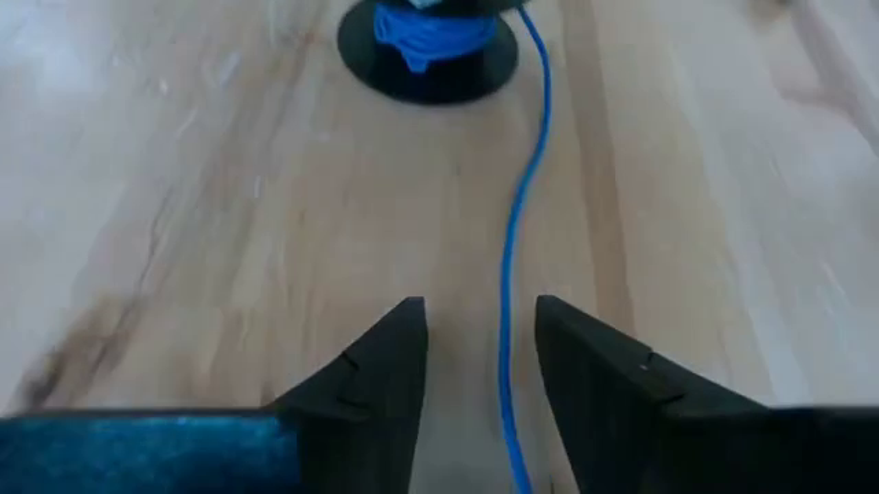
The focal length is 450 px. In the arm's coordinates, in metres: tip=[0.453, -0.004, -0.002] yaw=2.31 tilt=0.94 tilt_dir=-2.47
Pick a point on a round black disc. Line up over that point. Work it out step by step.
Round black disc: pixel (462, 80)
Going straight down, the gripper lands at: (478, 326)
Error right in the picture ≈ -0.003 m
Error up in the picture ≈ 0.086 m
Picture right, in the arm's axes = (cos(yaw), sin(yaw)) = (cos(2.31), sin(2.31)) = (-0.674, 0.739)
Picture up, in the arm's axes = (-sin(yaw), cos(yaw)) = (-0.739, -0.674)
Move = error right * picture right + error up * picture up = -0.003 * (-0.674, 0.739) + 0.086 * (-0.739, -0.674) = (-0.062, -0.060) m
New position = tip + move = (0.453, -0.004) + (-0.062, -0.060) = (0.391, -0.064) m
Distance to move = sqrt((-0.062)^2 + (-0.060)^2) = 0.086 m
Lined up to begin with (within 0.02 m)? 0.086 >= 0.02, so no
